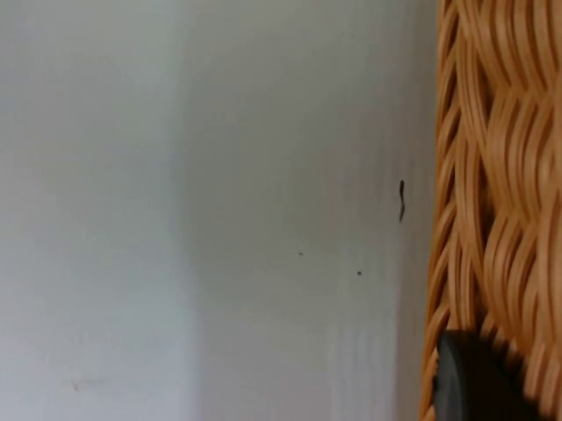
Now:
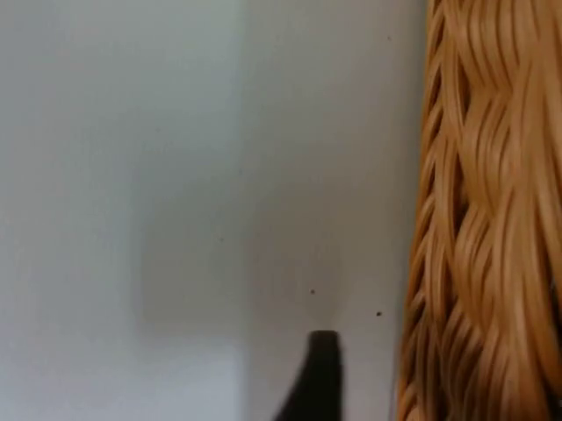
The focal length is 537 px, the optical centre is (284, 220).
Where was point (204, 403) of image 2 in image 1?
[209, 350]
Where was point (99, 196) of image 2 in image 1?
[115, 178]
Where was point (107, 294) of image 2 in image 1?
[125, 258]
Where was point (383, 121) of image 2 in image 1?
[350, 107]
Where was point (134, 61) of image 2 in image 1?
[138, 67]
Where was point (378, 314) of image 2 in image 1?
[359, 273]
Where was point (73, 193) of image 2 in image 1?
[93, 176]
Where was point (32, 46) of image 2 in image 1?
[57, 58]
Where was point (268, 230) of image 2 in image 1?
[256, 202]
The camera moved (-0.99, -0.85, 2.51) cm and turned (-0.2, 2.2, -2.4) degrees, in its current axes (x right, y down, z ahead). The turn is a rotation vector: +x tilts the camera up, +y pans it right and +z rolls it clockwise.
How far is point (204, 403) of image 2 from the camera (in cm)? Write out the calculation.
Match in image 1: (209, 350)
Lens distortion: small
With the camera's turn undone = (209, 350) rotated by (0.2, -2.2, 2.4) degrees = (183, 345)
Parallax in y = 345 - 403 = -58 px
Pixels from centre = 345 - 220 = 125 px
Depth = (focal length * move down - pixels from centre * move ahead) / parallax = (537 * (-0.85) - 125 * 2.51) / (-58) = (-456.45 - 313.75) / (-58) = -770.2 / (-58) = 13.3 cm
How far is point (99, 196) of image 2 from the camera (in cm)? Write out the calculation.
Match in image 1: (115, 178)
Lens distortion: small
With the camera's turn undone = (115, 178) rotated by (0.2, -2.2, 2.4) degrees = (94, 168)
Parallax in y = 168 - 196 = -28 px
Pixels from centre = 168 - 220 = -52 px
Depth = (focal length * move down - pixels from centre * move ahead) / parallax = (537 * (-0.85) - (-52) * 2.51) / (-28) = (-456.45 - (-130.52)) / (-28) = -325.93 / (-28) = 11.6 cm
